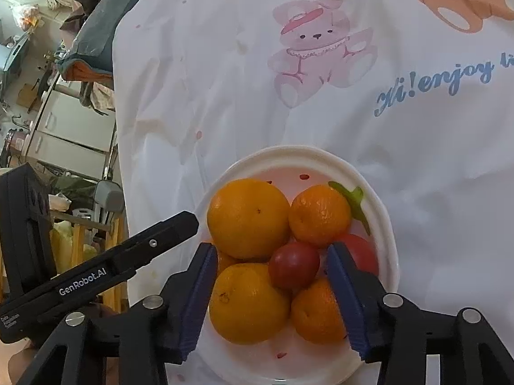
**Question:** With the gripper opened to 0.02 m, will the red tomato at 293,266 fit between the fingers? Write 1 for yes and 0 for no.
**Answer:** 0

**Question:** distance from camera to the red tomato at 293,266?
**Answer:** 0.162 m

